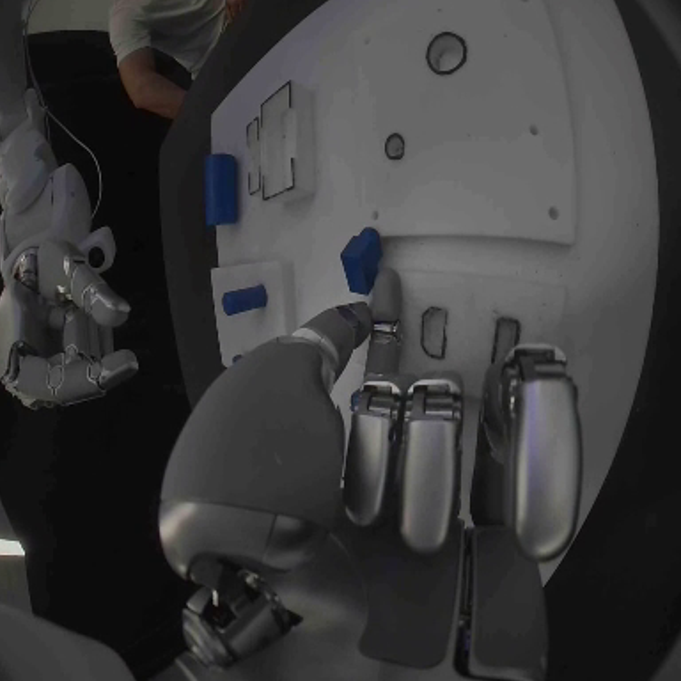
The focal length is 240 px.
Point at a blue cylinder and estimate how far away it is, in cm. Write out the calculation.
Location: (222, 172)
Opposite edges: (220, 155), (220, 224)
Apparent size = 224 − 155 = 69 px
Actual size ≈ 5.7 cm
Depth = focal length × actual size ÷ apparent size = 240 × 5.7 ÷ 69 = 19.8 cm
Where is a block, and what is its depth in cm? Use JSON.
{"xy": [360, 259], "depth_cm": 11.9}
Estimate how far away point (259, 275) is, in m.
0.201
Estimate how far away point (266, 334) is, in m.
0.211
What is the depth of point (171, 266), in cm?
43.7
